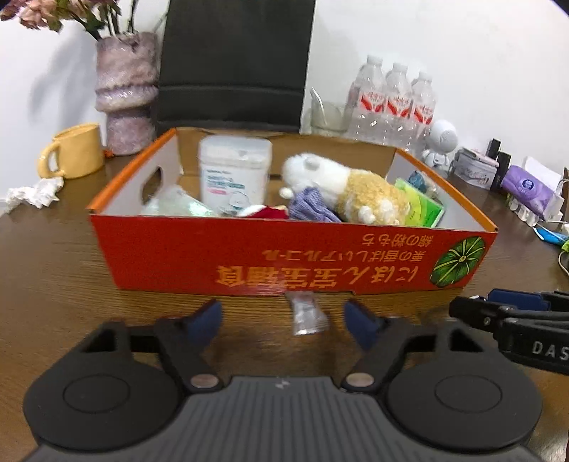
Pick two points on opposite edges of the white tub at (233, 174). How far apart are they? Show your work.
Physical size ≈ 6.6 cm
Edges: (199, 175), (269, 175)
Size in pixels = 269 − 199 = 70 px
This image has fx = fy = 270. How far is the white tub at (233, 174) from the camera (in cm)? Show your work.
Depth = focal length × physical size ÷ size in pixels = 270 × 6.6 ÷ 70 = 25.5 cm
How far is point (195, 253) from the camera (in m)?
0.163
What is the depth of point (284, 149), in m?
0.352
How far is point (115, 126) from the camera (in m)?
0.397
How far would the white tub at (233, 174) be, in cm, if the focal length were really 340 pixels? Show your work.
Depth = focal length × physical size ÷ size in pixels = 340 × 6.6 ÷ 70 = 32.1 cm
